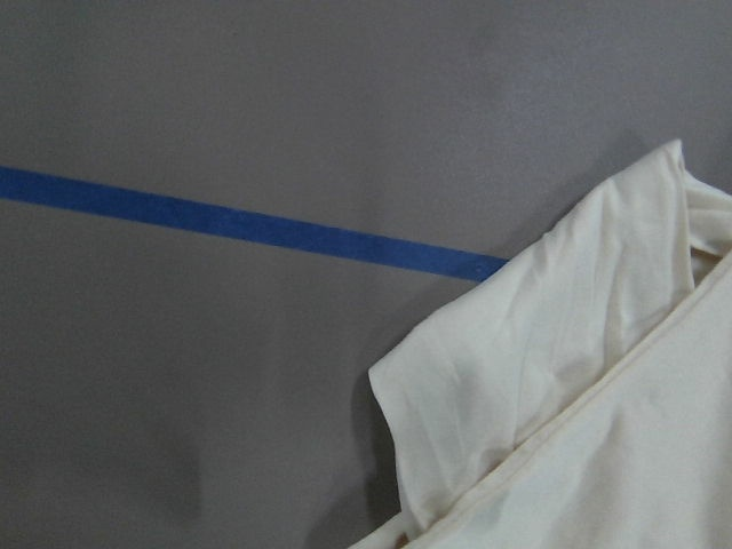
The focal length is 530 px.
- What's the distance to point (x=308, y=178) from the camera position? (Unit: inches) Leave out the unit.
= 7.0
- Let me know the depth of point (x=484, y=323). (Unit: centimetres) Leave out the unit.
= 17.8
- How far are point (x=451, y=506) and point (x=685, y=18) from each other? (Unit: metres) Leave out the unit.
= 0.208
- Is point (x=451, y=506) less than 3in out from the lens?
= no
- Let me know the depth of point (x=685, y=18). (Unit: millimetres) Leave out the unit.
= 212
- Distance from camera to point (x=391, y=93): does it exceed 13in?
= no
